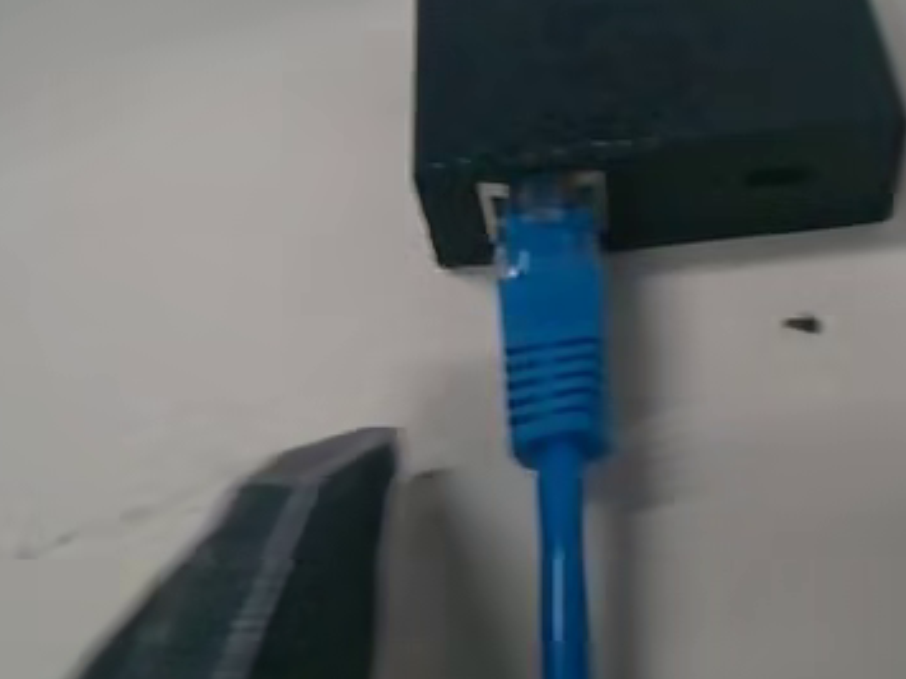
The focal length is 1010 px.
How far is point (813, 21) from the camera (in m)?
0.116
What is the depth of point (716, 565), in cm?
9.9
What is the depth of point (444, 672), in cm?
9.5
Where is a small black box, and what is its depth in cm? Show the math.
Location: (685, 49)
Opposite edges: (417, 95), (882, 47)
Apparent size = √((882 − 417)² + (95 − 47)²) = 467 px
True size ≈ 5.3 cm
Distance from the camera = focal length × true size ÷ apparent size = 1010 × 5.3 ÷ 467 = 11.5 cm
